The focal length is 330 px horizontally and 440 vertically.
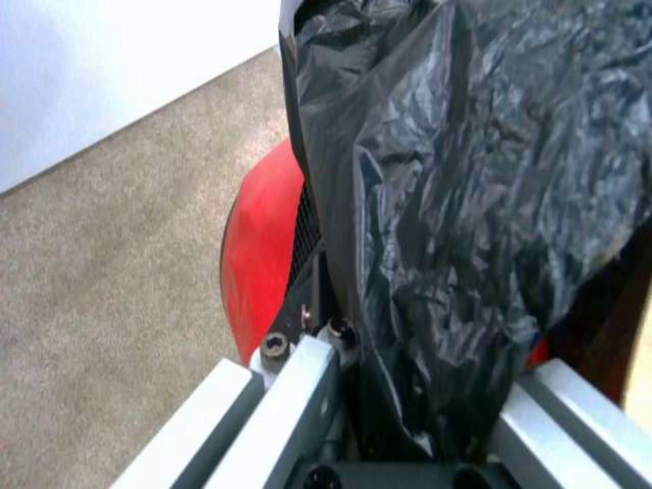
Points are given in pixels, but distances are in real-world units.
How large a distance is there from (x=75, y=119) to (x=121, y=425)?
30.3 centimetres

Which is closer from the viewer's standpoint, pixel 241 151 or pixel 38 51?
pixel 38 51

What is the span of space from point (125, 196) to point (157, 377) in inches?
8.68

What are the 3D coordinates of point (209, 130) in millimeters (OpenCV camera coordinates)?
(-233, -167, 670)

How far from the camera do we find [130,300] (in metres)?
0.452

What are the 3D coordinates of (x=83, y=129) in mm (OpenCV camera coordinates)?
(-338, -117, 462)

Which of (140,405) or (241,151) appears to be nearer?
(140,405)

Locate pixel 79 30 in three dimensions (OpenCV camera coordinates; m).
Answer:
(-0.275, -0.177, 0.371)

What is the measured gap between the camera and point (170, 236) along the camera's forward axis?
524 mm

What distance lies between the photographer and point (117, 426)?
38.6cm

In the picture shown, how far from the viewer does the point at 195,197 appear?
58.3cm

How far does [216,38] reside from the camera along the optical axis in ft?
2.107

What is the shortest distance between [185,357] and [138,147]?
286 millimetres

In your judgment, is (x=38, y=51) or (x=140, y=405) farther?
(x=140, y=405)

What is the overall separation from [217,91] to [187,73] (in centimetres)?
11.4

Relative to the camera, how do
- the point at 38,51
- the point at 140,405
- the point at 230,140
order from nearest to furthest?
the point at 38,51 → the point at 140,405 → the point at 230,140

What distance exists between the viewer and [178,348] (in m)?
0.459

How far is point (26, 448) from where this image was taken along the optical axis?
1.109 feet

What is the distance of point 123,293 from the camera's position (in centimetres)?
45.0

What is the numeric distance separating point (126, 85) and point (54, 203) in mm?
159

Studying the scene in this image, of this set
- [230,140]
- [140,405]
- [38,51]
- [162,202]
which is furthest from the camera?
[230,140]

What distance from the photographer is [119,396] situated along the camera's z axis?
1.309 ft

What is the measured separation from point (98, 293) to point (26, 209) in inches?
4.81
